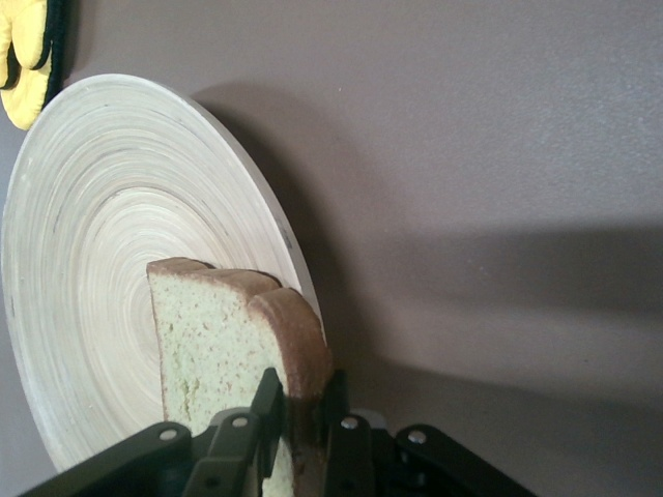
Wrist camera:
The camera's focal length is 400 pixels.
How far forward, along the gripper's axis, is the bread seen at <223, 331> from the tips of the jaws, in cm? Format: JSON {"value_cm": 0.6}
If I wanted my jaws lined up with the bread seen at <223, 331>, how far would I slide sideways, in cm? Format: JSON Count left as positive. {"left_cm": 3.5}
